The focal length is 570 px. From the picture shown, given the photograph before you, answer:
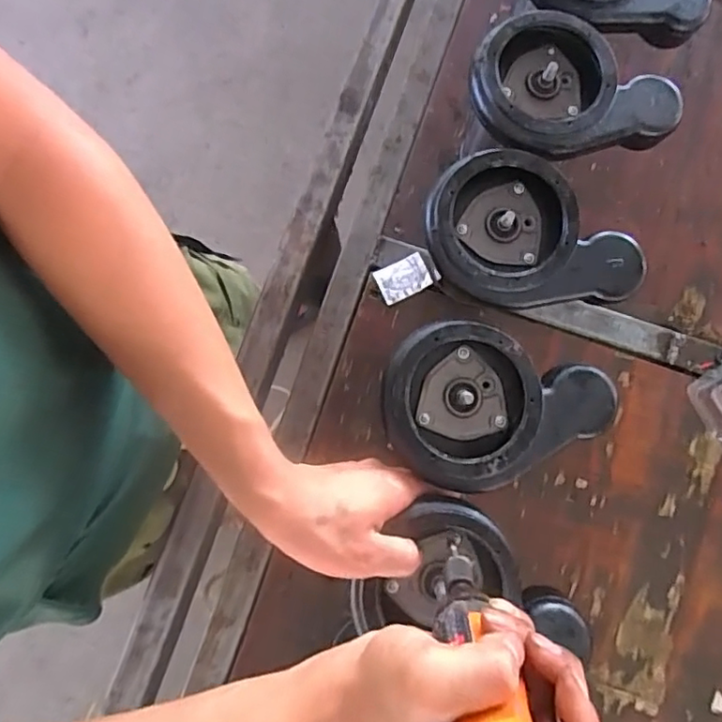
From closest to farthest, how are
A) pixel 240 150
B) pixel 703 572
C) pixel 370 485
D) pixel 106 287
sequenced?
pixel 106 287 → pixel 370 485 → pixel 703 572 → pixel 240 150

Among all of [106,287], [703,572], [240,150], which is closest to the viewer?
[106,287]

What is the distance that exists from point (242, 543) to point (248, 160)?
1155mm

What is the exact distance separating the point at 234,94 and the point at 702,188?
1.262 metres

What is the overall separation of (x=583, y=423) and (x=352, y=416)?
0.258m

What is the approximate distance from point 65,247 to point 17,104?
70 mm

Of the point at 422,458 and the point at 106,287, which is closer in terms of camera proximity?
the point at 106,287

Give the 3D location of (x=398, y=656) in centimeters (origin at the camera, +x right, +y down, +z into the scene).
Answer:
(1.9, 13.0, 27.8)

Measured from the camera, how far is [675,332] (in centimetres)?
58.6

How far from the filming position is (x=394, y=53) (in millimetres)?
622

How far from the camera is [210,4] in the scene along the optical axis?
146.7 centimetres

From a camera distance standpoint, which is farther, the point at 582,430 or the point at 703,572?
the point at 703,572

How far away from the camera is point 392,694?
27.6 cm

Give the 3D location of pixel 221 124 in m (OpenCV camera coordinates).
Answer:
(-0.374, -0.653, 1.491)

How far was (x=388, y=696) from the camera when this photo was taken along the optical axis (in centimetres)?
27.8

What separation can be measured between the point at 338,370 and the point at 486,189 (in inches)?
9.80

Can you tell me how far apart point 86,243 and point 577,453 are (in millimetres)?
488

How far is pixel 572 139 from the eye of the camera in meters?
0.413

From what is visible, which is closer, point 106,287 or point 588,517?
point 106,287

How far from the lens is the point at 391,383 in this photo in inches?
16.45

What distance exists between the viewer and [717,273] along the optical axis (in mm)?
593

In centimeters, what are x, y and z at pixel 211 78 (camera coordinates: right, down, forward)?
(-40.3, -77.9, 147.8)

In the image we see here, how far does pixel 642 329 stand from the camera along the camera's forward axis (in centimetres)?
58.6
